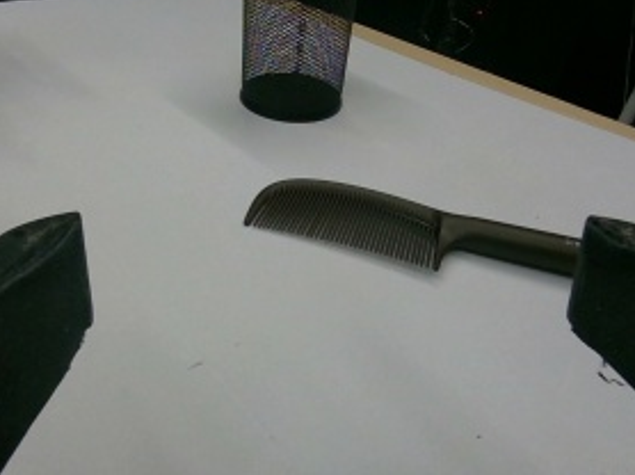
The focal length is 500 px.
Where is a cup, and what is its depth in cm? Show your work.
Pixel: (295, 37)
Endpoints: (243, 41), (348, 41)
Size in pixels = 348 - 243 = 105 px
Physical size ~ 7.6 cm
Depth = focal length * physical size / size in pixels = 500 * 7.6 / 105 = 36.2 cm
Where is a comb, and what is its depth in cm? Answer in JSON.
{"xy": [387, 227], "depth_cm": 26.7}
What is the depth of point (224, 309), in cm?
22.1
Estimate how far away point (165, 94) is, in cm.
39.8
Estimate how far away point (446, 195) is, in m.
0.309
